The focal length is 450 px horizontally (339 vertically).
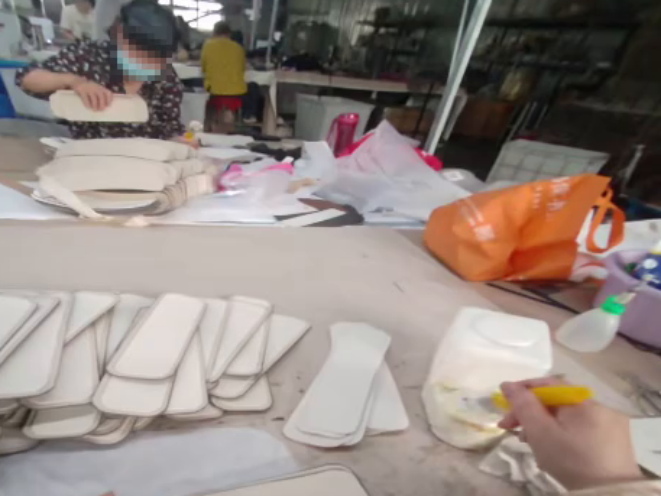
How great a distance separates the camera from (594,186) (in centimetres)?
93.7

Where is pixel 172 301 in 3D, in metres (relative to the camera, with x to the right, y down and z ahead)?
(-0.222, 0.094, 0.610)

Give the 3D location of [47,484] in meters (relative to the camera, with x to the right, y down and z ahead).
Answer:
(-0.246, 0.265, 0.306)

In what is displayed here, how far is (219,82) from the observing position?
5259 mm

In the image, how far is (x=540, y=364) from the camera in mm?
472

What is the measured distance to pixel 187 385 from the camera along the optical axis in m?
0.424

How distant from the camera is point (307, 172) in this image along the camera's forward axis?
1615 millimetres

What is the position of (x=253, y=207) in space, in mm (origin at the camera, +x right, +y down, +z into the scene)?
(-192, -124, 1169)

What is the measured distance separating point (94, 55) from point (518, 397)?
71.09 inches

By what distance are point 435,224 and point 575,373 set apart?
1.731ft

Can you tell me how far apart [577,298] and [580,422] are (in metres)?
0.664

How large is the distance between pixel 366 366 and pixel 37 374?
1.205 ft

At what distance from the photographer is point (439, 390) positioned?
489 mm

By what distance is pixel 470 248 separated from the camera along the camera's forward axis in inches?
36.05

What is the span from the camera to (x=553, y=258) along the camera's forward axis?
35.84 inches

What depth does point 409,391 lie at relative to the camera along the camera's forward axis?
54.5 cm

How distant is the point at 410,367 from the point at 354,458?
8.56 inches
